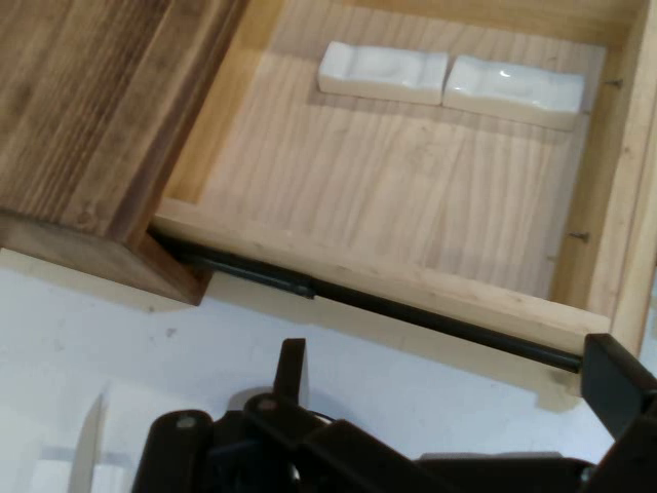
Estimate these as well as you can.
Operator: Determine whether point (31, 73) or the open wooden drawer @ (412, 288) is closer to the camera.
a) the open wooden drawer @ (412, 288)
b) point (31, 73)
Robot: a
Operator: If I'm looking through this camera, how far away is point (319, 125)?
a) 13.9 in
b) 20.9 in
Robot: b
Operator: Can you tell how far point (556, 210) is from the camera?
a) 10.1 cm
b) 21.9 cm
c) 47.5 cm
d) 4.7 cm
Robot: c
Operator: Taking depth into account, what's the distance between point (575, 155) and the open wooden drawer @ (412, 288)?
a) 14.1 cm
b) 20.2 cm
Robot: b
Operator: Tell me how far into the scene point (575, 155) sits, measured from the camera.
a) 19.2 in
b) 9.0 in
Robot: a
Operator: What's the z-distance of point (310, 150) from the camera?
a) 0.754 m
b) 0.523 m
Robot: b
